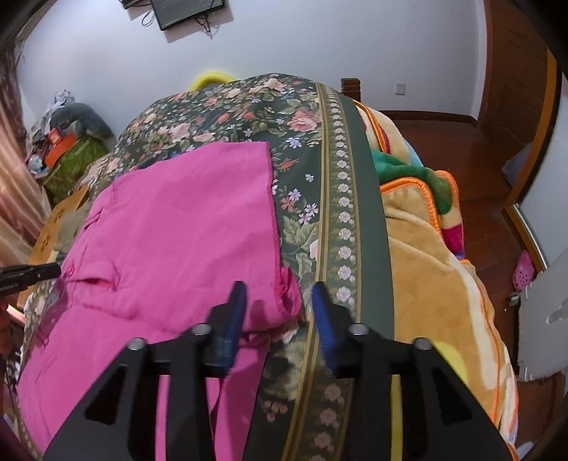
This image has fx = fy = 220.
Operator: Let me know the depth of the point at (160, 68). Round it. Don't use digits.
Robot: Thirty-seven inches
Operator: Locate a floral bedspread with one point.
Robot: (302, 116)
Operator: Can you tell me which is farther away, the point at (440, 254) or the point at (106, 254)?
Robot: The point at (106, 254)
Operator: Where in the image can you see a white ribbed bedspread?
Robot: Not in frame
